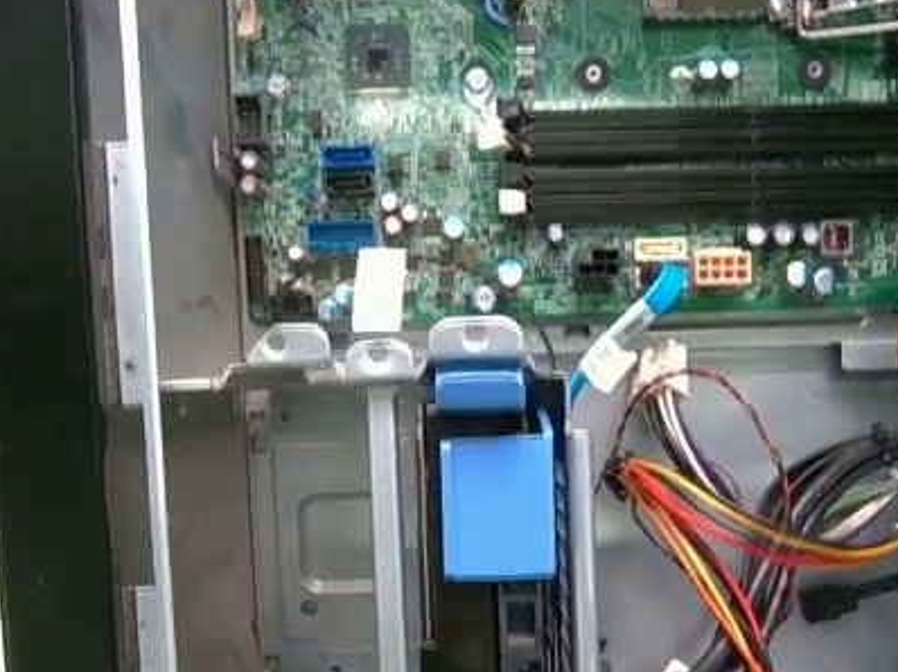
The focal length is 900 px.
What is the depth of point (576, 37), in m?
0.298
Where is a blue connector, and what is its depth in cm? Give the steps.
Location: (341, 235)
Edge pixels: (305, 235), (375, 235)
Apparent size = 375 - 305 = 70 px
True size ≈ 2.3 cm
Distance = focal length * true size / apparent size = 900 * 2.3 / 70 = 29.6 cm
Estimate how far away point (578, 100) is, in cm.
29.9
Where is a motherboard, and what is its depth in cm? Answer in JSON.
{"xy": [547, 100], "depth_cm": 29.9}
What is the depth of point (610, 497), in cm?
32.0
